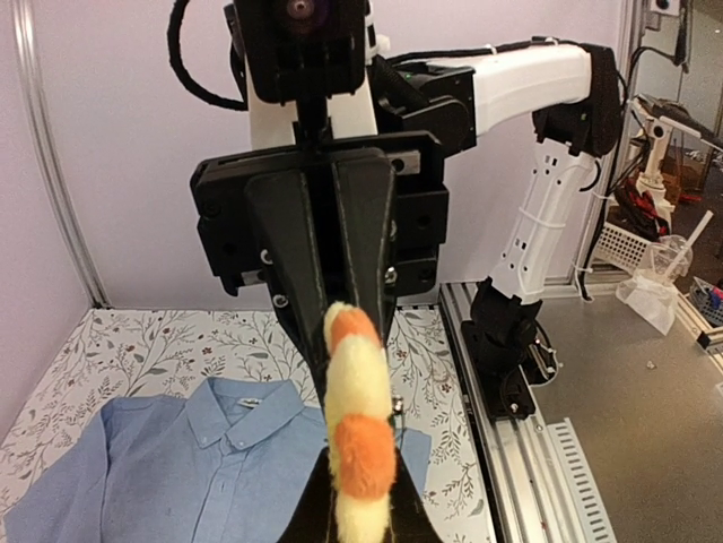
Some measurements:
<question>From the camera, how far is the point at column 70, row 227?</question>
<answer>0.622 m.</answer>
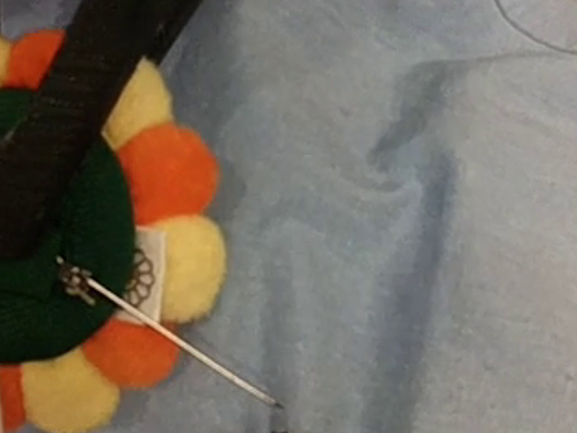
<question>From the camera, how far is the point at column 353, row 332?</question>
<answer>0.115 m.</answer>
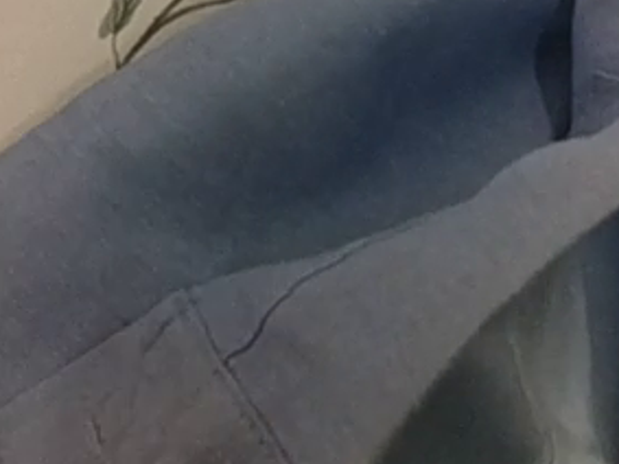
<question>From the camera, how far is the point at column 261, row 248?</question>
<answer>0.144 m.</answer>
